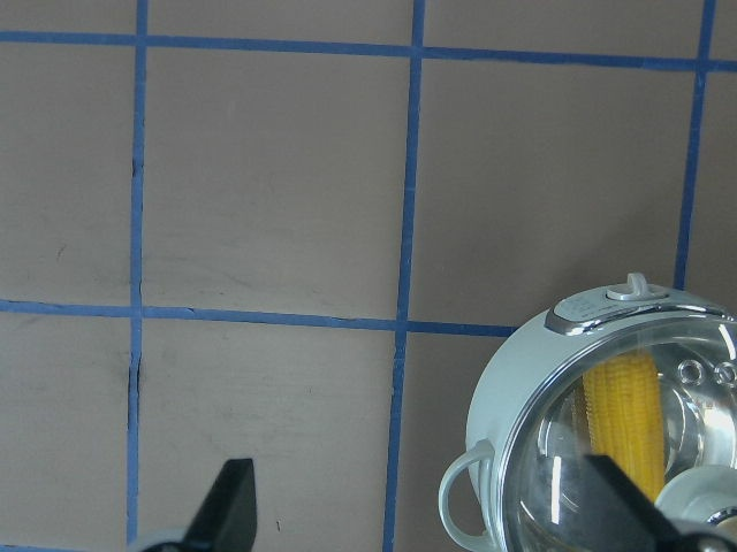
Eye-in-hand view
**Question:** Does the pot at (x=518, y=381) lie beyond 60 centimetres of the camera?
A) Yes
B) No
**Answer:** B)

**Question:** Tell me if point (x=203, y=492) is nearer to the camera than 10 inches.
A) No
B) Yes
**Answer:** A)

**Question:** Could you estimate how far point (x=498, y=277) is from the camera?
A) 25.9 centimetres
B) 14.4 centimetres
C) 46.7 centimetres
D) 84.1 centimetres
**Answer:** C)

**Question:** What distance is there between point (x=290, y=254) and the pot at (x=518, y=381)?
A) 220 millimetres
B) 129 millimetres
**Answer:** A)

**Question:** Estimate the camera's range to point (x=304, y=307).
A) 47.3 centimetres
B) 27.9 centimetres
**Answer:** A)

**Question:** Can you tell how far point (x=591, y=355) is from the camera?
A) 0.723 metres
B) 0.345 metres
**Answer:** B)

